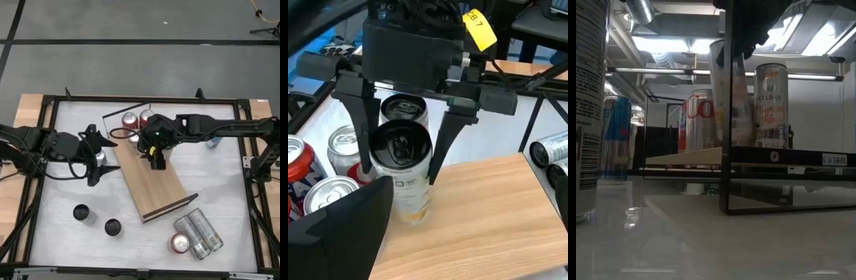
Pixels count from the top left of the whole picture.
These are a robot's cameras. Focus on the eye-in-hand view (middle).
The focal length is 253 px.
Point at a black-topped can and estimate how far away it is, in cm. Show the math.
Position in the image: (402, 175)
Edges: (376, 171), (428, 171)
Size in pixels = 428 - 376 = 52 px
True size ≈ 4.6 cm
Depth = focal length × true size / size in pixels = 253 × 4.6 / 52 = 22.4 cm
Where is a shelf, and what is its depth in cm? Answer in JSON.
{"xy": [510, 222], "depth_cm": 36.4}
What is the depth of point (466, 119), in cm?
21.5
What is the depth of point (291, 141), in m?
0.303
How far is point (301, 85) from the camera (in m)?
2.098
